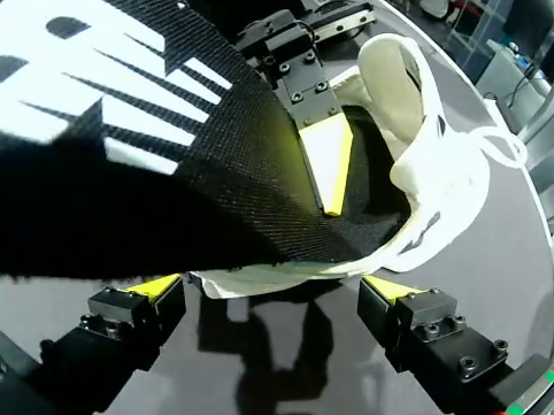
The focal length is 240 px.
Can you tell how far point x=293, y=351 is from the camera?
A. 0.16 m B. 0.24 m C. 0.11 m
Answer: A. 0.16 m
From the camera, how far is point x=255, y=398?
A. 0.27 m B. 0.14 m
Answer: B. 0.14 m
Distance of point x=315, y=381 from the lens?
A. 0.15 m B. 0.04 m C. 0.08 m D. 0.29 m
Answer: A. 0.15 m
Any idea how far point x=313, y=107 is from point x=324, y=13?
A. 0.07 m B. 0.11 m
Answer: A. 0.07 m
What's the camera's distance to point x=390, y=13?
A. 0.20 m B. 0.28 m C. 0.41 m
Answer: C. 0.41 m
